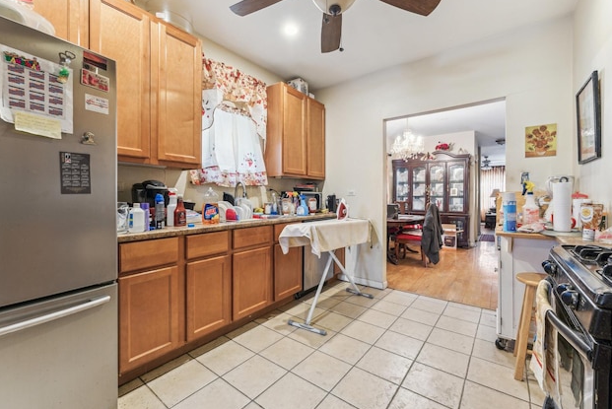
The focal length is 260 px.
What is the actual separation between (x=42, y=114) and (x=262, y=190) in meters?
2.18

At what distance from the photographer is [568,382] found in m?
0.86

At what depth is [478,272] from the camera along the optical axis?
12.9 feet

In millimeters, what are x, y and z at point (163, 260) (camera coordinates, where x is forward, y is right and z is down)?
(1703, -920, 363)

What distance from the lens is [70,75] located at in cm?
118

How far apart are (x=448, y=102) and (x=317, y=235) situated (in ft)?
6.56

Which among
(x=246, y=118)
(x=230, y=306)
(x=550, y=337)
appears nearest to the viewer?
(x=550, y=337)

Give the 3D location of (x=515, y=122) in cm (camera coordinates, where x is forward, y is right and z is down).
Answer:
(236, 188, -73)

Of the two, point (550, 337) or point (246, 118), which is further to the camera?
point (246, 118)

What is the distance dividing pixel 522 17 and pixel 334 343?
122 inches

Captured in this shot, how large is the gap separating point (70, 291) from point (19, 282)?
193 millimetres

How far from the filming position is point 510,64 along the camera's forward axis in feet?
7.96

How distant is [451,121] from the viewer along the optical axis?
5218 mm

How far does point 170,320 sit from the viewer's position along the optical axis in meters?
1.76

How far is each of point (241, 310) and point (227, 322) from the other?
155mm

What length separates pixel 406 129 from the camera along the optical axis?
580 cm

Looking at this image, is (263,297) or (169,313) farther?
(263,297)

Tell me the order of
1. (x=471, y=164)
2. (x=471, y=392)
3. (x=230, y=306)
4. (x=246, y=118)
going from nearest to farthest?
(x=471, y=392), (x=230, y=306), (x=246, y=118), (x=471, y=164)

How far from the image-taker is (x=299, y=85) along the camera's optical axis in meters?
3.32

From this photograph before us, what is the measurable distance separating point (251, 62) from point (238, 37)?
468mm

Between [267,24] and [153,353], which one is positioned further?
[267,24]

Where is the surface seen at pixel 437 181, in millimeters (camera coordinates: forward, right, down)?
(6072, 3019, -516)

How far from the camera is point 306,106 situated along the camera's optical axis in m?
3.34
